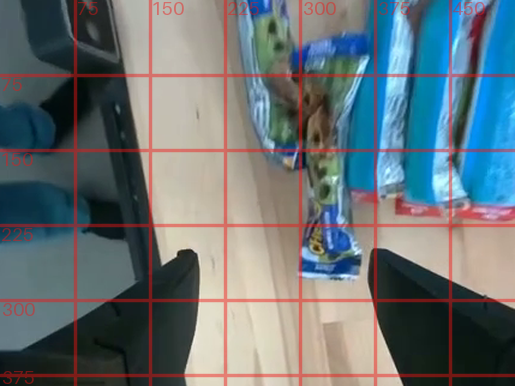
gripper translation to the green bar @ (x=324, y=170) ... 2.4 cm to the right, then 0.1 cm up, then 9.8 cm forward
